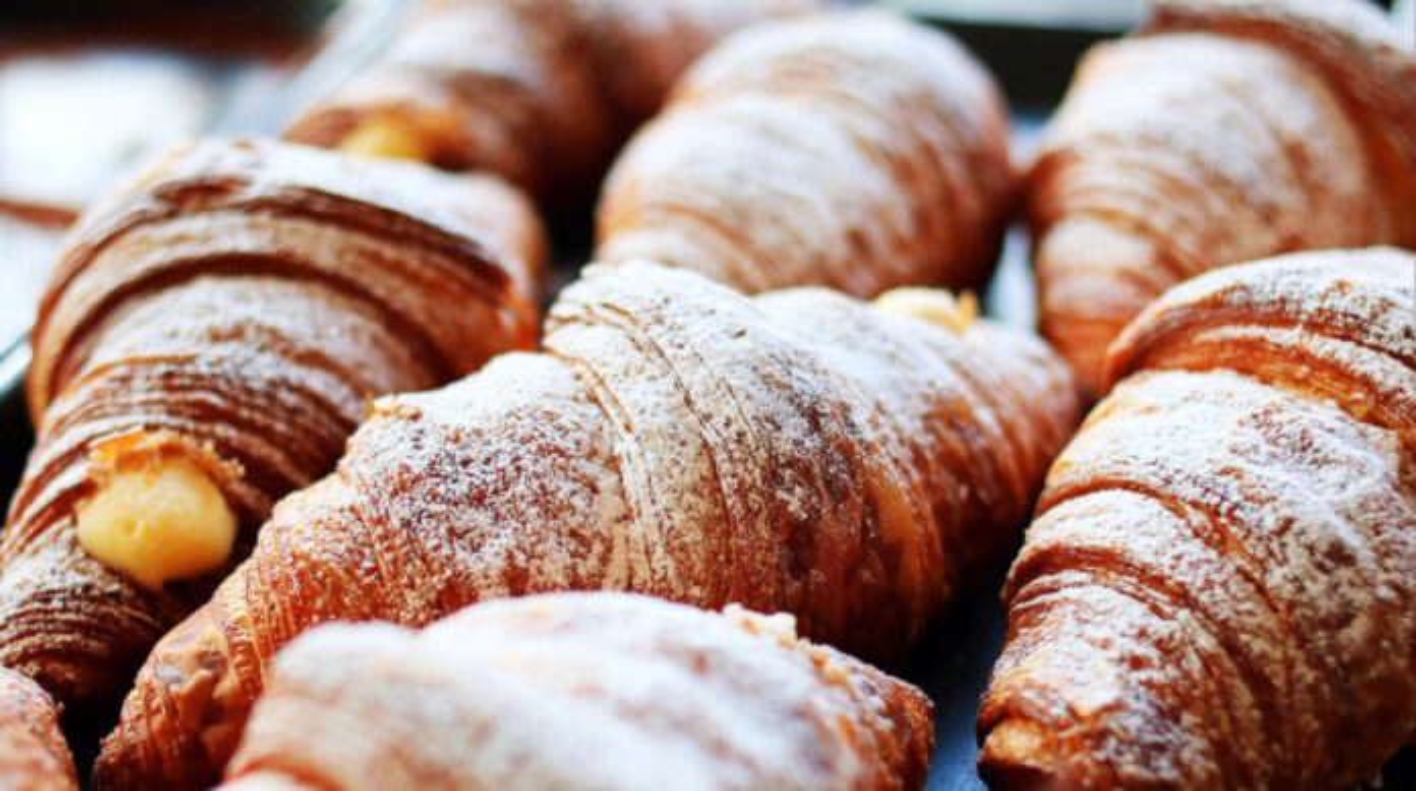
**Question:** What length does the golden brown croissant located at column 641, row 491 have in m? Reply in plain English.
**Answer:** I'd put the golden brown croissant located at column 641, row 491 at 0.135 m.

